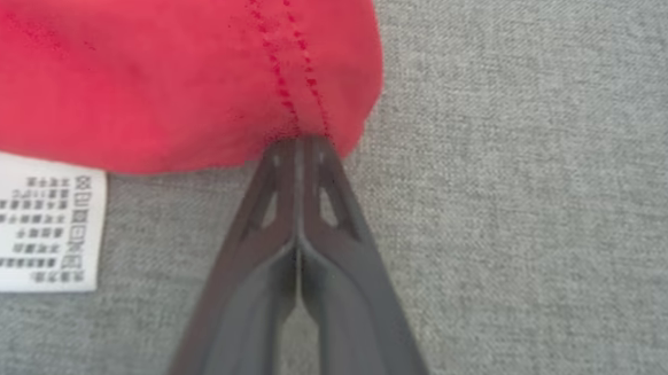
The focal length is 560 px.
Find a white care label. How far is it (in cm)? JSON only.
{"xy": [29, 241], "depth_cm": 10.6}
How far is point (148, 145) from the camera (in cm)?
10.7
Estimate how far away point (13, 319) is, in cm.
10.0
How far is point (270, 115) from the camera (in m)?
0.10
